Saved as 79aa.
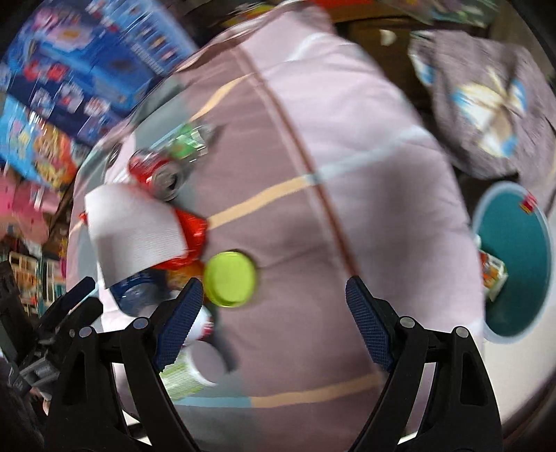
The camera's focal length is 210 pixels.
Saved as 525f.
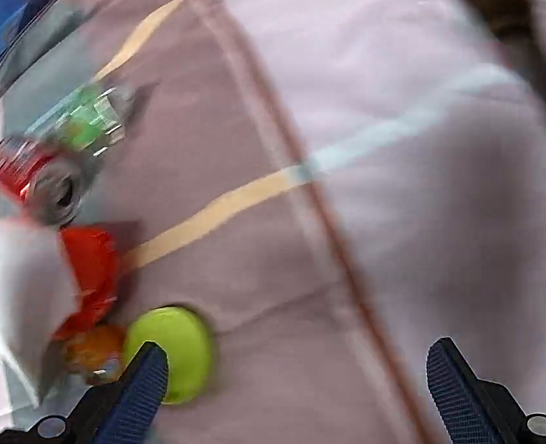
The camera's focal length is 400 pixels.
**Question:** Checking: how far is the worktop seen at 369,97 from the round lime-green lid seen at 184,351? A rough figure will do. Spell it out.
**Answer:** Eighteen centimetres.

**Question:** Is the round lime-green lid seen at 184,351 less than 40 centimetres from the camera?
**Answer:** Yes.

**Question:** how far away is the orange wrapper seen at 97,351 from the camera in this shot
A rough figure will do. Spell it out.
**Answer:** Twenty-two centimetres.

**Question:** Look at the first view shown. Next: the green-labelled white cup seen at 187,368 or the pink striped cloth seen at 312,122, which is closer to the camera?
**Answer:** The green-labelled white cup.

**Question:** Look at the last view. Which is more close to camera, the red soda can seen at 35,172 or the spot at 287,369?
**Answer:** The spot at 287,369.

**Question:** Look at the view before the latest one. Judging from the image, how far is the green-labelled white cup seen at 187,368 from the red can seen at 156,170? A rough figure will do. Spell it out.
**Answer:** Twenty-three centimetres.

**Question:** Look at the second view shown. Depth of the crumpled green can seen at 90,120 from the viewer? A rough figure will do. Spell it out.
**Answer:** Twenty-eight centimetres.

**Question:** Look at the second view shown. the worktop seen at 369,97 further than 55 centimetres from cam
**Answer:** No.

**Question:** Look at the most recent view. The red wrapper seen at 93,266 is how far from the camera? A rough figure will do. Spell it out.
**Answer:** Twenty-three centimetres.

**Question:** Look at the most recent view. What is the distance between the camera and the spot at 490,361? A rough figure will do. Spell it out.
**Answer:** Fifteen centimetres.

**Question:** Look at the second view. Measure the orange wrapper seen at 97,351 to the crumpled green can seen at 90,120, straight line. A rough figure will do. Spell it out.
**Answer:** Seventeen centimetres.

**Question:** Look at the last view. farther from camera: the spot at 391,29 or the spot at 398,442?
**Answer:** The spot at 391,29.

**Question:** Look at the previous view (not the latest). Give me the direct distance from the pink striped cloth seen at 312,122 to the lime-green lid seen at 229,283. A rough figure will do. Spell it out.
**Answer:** Twenty centimetres.

